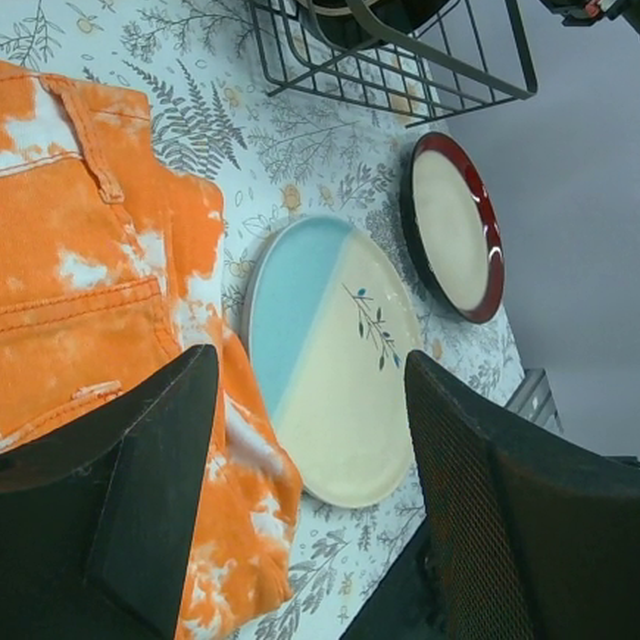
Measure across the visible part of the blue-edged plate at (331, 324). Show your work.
Physical size: about 20.7 cm
Opposite edges: (295, 223), (385, 496)
Size in pixels = sqrt((385 - 295)^2 + (496 - 223)^2) = 287 px
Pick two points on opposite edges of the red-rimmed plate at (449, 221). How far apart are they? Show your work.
Physical size: about 19.8 cm
Opposite edges: (424, 136), (477, 323)
Size in pixels = sqrt((477 - 424)^2 + (323 - 136)^2) = 194 px
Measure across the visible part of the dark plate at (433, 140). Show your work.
Physical size: about 19.8 cm
Opposite edges: (424, 136), (477, 323)
Size in pixels = sqrt((477 - 424)^2 + (323 - 136)^2) = 194 px
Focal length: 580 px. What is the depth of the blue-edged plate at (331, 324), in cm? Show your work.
Distance = focal length * physical size / size in pixels = 580 * 20.7 / 287 = 41.8 cm
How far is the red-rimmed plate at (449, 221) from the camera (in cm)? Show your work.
Distance = focal length * physical size / size in pixels = 580 * 19.8 / 194 = 59.2 cm
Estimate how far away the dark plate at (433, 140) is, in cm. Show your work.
Distance = focal length * physical size / size in pixels = 580 * 19.8 / 194 = 59.2 cm
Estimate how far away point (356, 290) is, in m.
0.449
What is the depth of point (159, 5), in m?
0.359
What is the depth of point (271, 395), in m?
0.356
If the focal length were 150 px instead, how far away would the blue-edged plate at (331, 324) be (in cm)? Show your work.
Distance = focal length * physical size / size in pixels = 150 * 20.7 / 287 = 10.8 cm
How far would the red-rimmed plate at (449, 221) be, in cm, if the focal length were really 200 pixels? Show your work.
Distance = focal length * physical size / size in pixels = 200 * 19.8 / 194 = 20.4 cm
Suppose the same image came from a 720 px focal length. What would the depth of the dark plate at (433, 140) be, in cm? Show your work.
Distance = focal length * physical size / size in pixels = 720 * 19.8 / 194 = 73.5 cm
